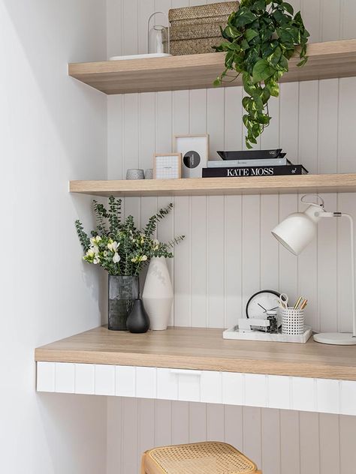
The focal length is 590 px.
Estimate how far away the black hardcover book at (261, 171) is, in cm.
208.4
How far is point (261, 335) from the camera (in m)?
2.16
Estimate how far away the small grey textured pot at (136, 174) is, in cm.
235.5
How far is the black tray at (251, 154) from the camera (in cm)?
212.7
